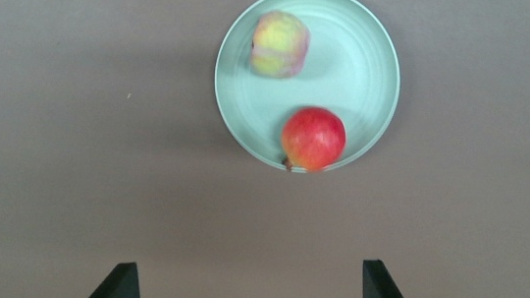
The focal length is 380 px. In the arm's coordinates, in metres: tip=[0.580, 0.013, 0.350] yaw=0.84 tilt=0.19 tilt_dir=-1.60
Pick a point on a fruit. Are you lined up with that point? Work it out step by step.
Fruit: at (314, 132)
Going straight down, the gripper lands at: (300, 122)
Offset right in the image ≈ 0.017 m
Offset up in the image ≈ -0.010 m
Image right, in the arm's axes = (cos(yaw), sin(yaw)) = (cos(0.84), sin(0.84)) = (0.667, 0.745)
Image up, in the arm's axes = (-sin(yaw), cos(yaw)) = (-0.745, 0.667)
Move = offset right × image right + offset up × image up = 0.017 × (0.667, 0.745) + (-0.010) × (-0.745, 0.667) = (0.019, 0.006) m
Goal = tip + move = (0.580, 0.013) + (0.019, 0.006) = (0.599, 0.019) m
Distance to move = √(0.019² + 0.006²) = 0.01992 m
Lined up (within 0.02 m)? 0.01992 < 0.02, so yes
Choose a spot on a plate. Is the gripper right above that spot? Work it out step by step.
Plate: at (348, 77)
Going straight down, the gripper lands at: (300, 122)
Offset right in the image ≈ 0.057 m
Offset up in the image ≈ 0.046 m
Image right, in the arm's axes = (cos(yaw), sin(yaw)) = (cos(0.84), sin(0.84)) = (0.667, 0.745)
Image up, in the arm's axes = (-sin(yaw), cos(yaw)) = (-0.745, 0.667)
Move = offset right × image right + offset up × image up = 0.057 × (0.667, 0.745) + 0.046 × (-0.745, 0.667) = (0.004, 0.073) m
Goal = tip + move = (0.580, 0.013) + (0.004, 0.073) = (0.584, 0.086) m
Distance to move = √(0.004² + 0.073²) = 0.073 m
Lined up (within 0.02 m)? 0.073 ≥ 0.02, so no
